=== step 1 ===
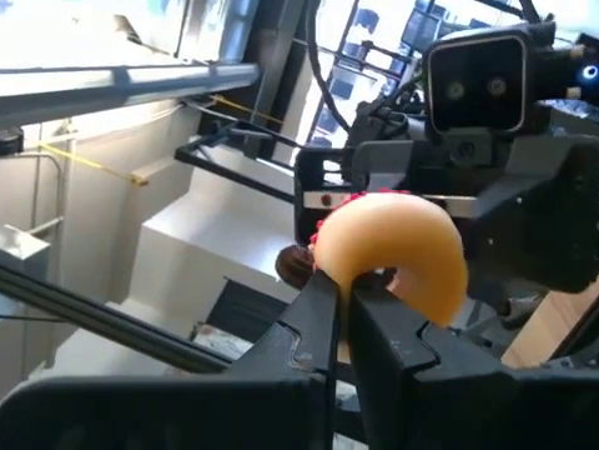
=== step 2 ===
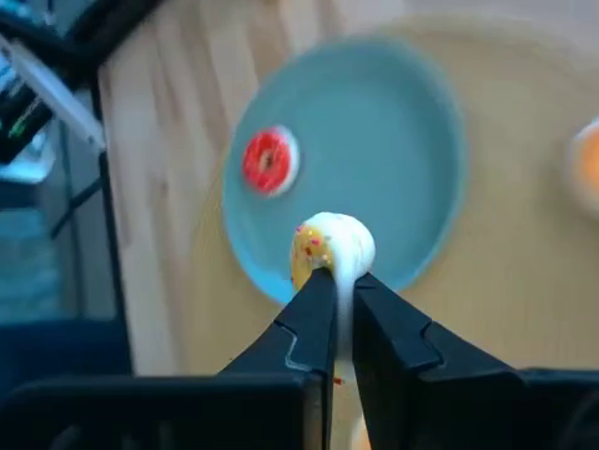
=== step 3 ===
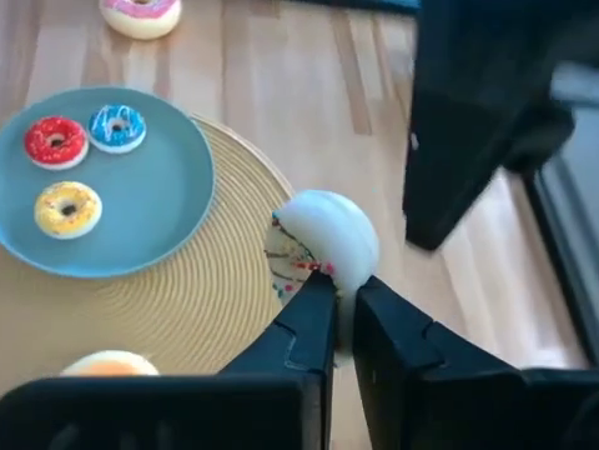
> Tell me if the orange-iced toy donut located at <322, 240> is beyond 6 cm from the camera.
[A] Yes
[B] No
[A] Yes
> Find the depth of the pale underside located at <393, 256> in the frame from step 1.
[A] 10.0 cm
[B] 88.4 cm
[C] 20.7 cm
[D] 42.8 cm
[A] 10.0 cm
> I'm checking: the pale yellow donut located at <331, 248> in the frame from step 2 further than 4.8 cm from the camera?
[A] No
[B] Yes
[B] Yes
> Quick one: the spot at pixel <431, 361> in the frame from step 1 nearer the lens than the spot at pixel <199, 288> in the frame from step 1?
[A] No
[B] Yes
[B] Yes
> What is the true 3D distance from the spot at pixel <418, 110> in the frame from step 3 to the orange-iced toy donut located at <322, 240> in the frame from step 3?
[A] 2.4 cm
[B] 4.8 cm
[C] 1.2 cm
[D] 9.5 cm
[B] 4.8 cm
